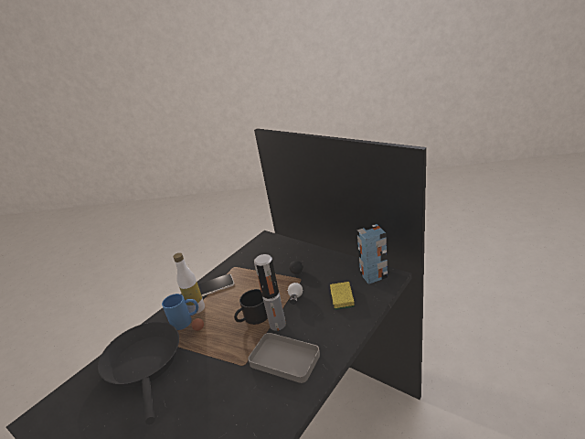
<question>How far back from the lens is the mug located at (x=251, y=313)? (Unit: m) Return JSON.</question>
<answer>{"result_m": 1.32}</answer>
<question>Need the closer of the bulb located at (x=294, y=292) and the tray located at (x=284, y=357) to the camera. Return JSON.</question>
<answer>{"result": "tray"}</answer>
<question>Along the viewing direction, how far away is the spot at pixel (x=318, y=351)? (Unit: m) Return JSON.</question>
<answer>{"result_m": 1.17}</answer>
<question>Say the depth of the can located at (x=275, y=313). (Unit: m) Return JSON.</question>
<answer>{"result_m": 1.26}</answer>
